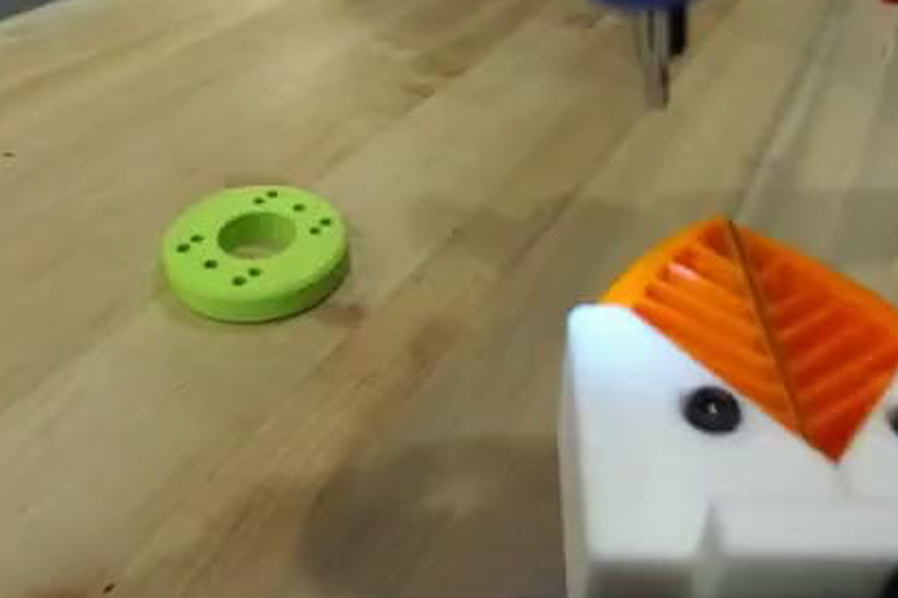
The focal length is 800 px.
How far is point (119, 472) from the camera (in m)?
0.314
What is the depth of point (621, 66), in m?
0.631
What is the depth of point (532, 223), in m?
0.464
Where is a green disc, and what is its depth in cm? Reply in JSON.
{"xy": [256, 252], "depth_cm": 41.4}
